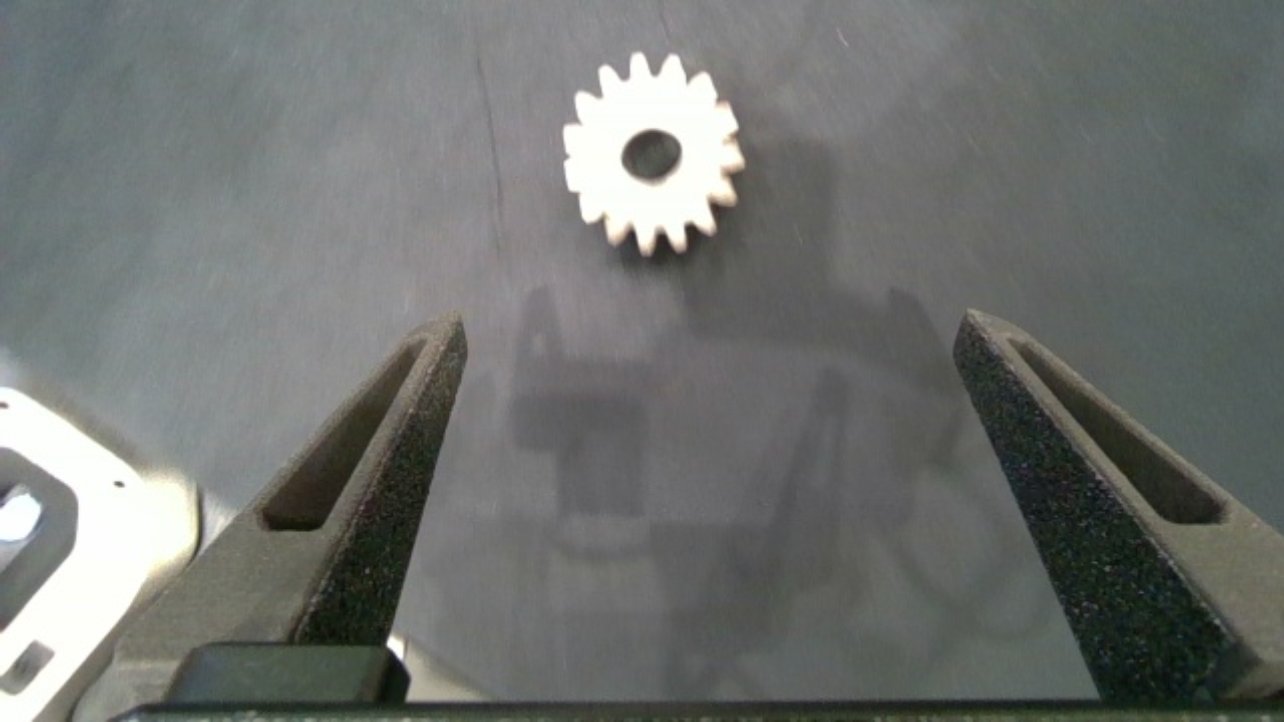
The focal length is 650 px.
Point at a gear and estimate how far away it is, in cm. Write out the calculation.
Location: (653, 149)
Edge pixels: (573, 192), (733, 117)
Apparent span = sqrt((733 - 573)^2 + (192 - 117)^2) = 177 px
Real span ≈ 4.3 cm
Distance = focal length * real span / apparent span = 650 * 4.3 / 177 = 15.8 cm
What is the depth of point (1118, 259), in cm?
16.4
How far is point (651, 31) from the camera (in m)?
0.165
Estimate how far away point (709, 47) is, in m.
0.164
